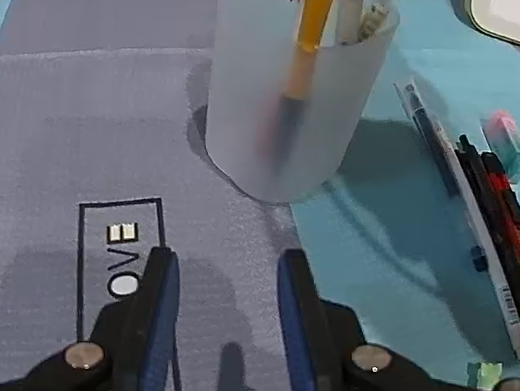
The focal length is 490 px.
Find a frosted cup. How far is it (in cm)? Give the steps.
Pixel: (273, 143)
Endpoints: (213, 54), (360, 116)
Size in the image = √((360 - 213)² + (116 - 54)²) = 160 px
True size ≈ 7.1 cm
Depth = focal length × true size / size in the image = 490 × 7.1 / 160 = 21.7 cm
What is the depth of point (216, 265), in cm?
21.0
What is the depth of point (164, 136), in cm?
26.0
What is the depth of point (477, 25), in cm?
38.5
